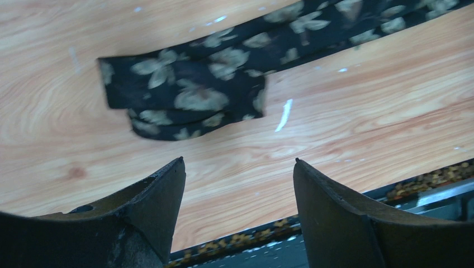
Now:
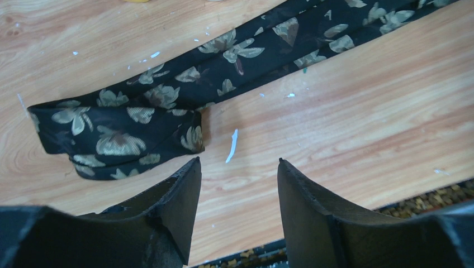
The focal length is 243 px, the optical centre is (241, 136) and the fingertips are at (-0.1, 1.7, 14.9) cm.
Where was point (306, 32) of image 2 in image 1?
[367, 10]
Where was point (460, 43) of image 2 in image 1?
out of view
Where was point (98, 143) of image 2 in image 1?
[178, 96]
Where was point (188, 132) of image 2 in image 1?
[258, 95]
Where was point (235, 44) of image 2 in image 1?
[300, 16]
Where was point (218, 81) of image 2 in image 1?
[285, 49]
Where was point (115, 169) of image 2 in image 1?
[180, 129]
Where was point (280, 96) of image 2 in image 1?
[333, 71]
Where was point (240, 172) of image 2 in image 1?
[288, 141]
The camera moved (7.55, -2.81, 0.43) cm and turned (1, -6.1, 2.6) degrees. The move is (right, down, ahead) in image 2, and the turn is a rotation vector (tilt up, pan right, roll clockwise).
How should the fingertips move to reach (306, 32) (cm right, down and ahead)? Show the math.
In image 1: (367, 10)
Lens distortion: small
With the camera's turn undone = (367, 10) rotated by (-1, 6.1, -2.6) degrees = (394, 1)
Parallax in x = 394 - 306 = 88 px
Pixels from centre = 394 - 241 = 153 px
Depth = (focal length * move right - pixels from centre * move ahead) / parallax = (243 * 7.55 - 153 * 0.43) / 88 = (1834.65 - 65.79) / 88 = 1768.86 / 88 = 20.1 cm
Right of the camera = (x - centre x) * depth / focal length = (306 - 241) * 20.1 / 243 = 5.4 cm
Down from the camera = (y - centre y) * depth / focal length = (32 - 136) * 20.1 / 243 = -8.6 cm
Offset = (right, down, depth) - fingertips = (5.4, -8.6, 20.1) - (-0.1, 1.7, 14.9) = (5.5, -10.3, 5.2) cm
Is that point where the fingertips would close? no
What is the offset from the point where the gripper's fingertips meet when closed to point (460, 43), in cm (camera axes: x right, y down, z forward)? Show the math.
In image 1: out of view, so can't triangulate
Estimated depth ~ 21.1 cm
Right of the camera ~ 19.3 cm
Down from the camera ~ -8.2 cm
Offset = (right, down, depth) - fingertips = (19.3, -8.2, 21.1) - (-0.1, 1.7, 14.9) = (19.4, -9.9, 6.2) cm
Is that point where the fingertips would close? no
